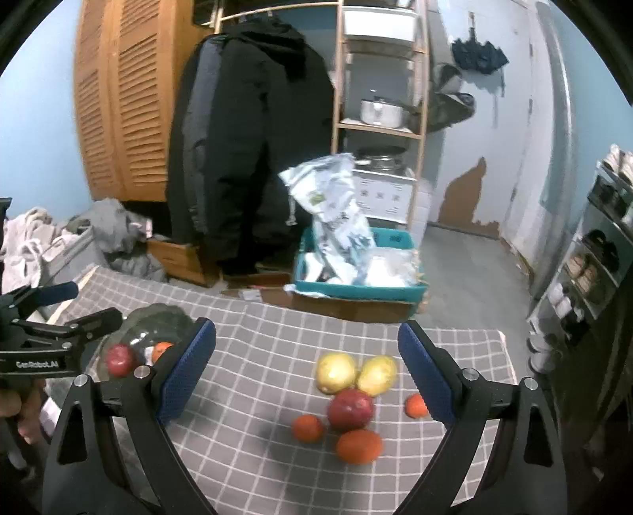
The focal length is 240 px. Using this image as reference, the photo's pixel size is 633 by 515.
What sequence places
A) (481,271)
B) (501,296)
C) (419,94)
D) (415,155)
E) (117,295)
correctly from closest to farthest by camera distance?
(117,295)
(419,94)
(415,155)
(501,296)
(481,271)

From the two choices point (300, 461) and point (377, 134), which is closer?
point (300, 461)

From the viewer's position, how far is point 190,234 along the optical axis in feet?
2.499

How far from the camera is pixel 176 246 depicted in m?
0.949

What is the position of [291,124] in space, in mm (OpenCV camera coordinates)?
(-41, -365, 608)

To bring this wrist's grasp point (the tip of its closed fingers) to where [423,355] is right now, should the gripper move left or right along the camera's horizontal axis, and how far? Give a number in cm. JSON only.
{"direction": "right", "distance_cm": 4.4}

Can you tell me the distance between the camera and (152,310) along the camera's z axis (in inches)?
17.62

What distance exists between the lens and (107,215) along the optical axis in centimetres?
74.7

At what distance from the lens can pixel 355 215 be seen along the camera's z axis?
721 mm

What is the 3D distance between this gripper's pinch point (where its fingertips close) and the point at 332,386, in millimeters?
263

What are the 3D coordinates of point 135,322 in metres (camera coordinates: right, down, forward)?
(-0.381, 0.147, 0.433)

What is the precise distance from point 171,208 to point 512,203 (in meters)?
2.065

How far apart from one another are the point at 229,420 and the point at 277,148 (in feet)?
2.077

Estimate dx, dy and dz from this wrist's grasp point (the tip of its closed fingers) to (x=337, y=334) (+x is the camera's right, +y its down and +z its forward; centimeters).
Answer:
(5.8, 11.2, 31.9)

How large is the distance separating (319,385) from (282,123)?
2.036ft

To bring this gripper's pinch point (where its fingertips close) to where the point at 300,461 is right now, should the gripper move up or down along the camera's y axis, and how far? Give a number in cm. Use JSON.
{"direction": "down", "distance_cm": 26.4}

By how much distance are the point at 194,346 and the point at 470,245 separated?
1.783 metres

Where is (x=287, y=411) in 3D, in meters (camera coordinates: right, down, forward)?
(-0.030, 0.250, 0.338)

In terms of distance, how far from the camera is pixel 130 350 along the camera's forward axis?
1.156 feet

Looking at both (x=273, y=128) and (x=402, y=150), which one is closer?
(x=273, y=128)

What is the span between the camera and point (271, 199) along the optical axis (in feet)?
2.369

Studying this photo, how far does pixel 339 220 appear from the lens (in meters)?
0.679

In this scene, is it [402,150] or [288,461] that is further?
[402,150]

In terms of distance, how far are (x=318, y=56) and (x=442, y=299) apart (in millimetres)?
1201

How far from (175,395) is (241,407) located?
0.330 m

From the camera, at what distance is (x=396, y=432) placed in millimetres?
300

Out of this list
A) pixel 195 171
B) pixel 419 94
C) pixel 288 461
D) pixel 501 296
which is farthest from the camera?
pixel 501 296
